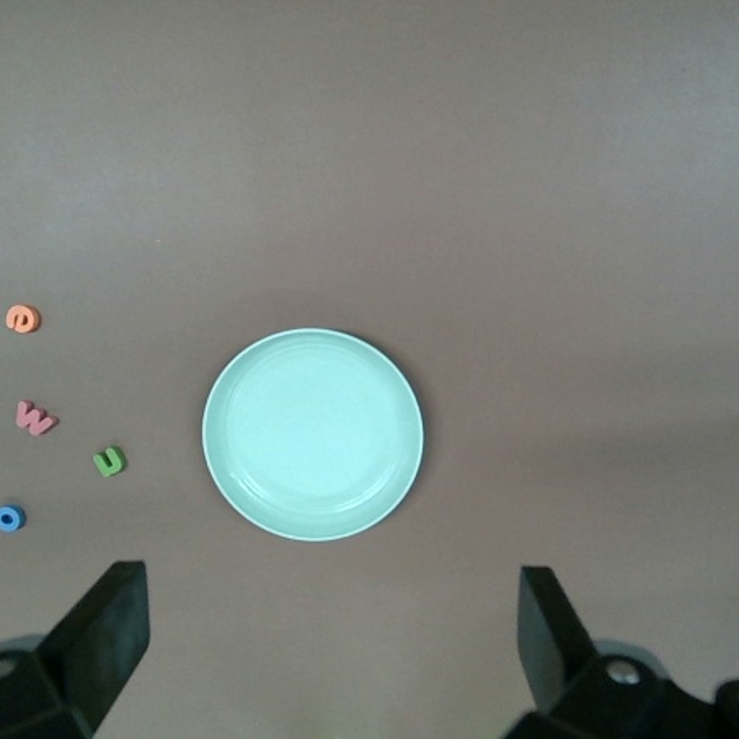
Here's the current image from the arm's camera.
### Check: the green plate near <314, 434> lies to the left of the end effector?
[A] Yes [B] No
A

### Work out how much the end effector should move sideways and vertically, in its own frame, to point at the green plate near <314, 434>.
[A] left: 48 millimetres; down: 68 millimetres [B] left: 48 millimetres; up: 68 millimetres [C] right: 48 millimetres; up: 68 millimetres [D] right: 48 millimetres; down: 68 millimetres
A

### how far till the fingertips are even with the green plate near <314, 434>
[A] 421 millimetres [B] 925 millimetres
A

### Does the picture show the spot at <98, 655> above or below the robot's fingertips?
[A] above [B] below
B

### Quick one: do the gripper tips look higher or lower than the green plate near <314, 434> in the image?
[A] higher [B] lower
B

